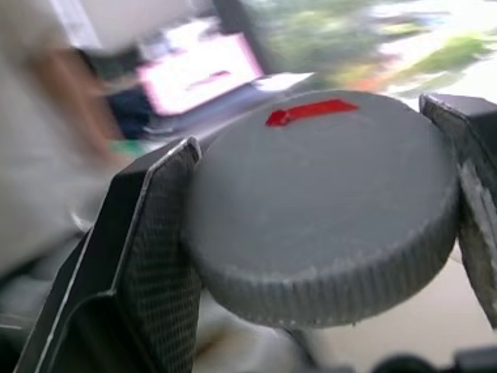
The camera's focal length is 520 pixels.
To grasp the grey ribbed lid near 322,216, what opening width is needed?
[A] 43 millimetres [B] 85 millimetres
A
